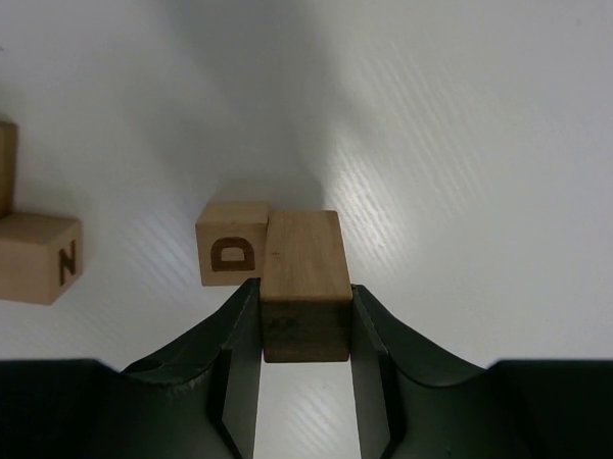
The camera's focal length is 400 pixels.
nearer the camera? point (512, 154) or point (393, 4)
point (393, 4)
Depth to point (460, 267), please. Measure in centimeters. Round it. Digits only.
21
Estimate the camera's range to point (226, 234). Measure in centimeters. Round it. Digits only.
16
Who is nearer to the camera, point (428, 160) or point (267, 243)?
point (267, 243)
What depth would a depth sensor at the camera report for point (540, 109) (centimeters)? Round it. Digits only.
19
